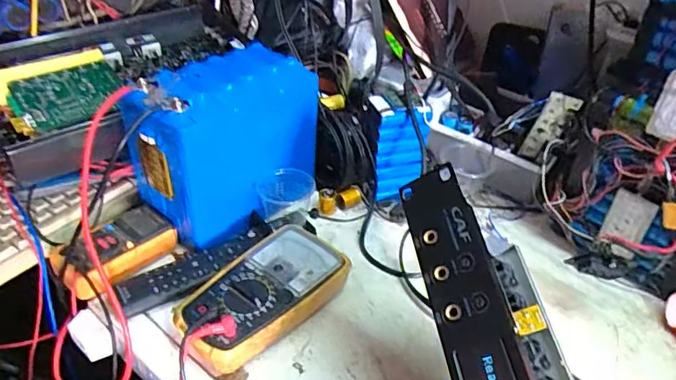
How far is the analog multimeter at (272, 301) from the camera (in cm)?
48.3
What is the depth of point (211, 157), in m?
0.510
